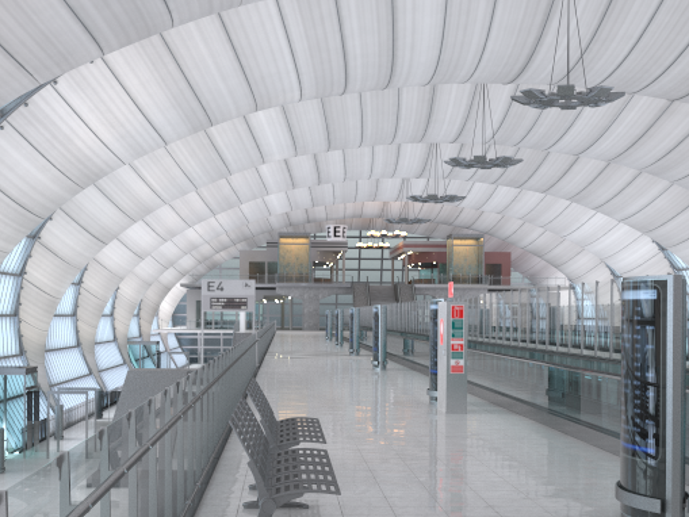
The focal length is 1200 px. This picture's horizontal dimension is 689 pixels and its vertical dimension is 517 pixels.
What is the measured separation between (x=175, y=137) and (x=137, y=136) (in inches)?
104

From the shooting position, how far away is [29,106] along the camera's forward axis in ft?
148

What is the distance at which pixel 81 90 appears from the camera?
45403 millimetres

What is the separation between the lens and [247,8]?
44.5 m

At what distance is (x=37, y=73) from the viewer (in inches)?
1296

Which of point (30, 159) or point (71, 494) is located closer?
point (71, 494)

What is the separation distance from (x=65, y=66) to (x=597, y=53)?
24.0 m

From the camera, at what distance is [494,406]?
20.9 metres

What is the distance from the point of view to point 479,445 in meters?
14.5

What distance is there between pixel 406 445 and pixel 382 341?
20232 mm

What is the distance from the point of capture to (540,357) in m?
24.1

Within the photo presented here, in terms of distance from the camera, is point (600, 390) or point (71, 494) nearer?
point (71, 494)

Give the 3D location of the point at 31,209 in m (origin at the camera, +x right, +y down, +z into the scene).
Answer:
(-12.94, -2.04, 49.48)

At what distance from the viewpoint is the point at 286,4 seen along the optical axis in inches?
1759

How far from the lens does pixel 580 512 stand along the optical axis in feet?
31.6

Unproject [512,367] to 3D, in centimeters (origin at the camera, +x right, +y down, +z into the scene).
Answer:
(286, 186, 2050)

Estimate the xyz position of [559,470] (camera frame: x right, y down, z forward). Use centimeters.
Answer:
(221, 217, 1229)

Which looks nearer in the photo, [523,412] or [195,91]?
[523,412]

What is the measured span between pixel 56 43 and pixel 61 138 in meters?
15.8

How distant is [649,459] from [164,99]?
40.6 metres

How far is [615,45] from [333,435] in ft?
119

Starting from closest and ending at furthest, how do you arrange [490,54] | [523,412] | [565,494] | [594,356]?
[565,494] → [523,412] → [594,356] → [490,54]

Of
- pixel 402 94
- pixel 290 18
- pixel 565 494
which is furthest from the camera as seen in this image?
pixel 402 94
